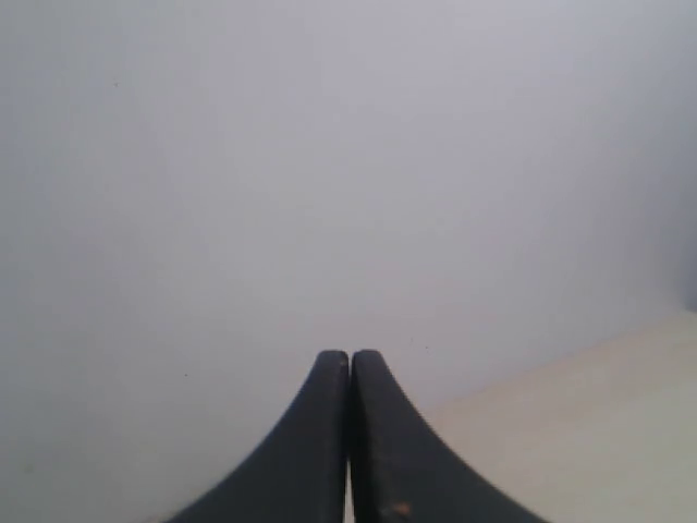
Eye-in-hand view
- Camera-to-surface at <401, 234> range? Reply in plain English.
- Roughly 63.5 centimetres from the viewpoint.
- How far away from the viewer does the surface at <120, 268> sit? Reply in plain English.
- Estimated at 61.1 centimetres.
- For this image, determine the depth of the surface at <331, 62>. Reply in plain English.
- Its depth is about 54.9 centimetres.
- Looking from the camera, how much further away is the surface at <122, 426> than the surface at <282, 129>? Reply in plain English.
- Looks like 8.6 centimetres.
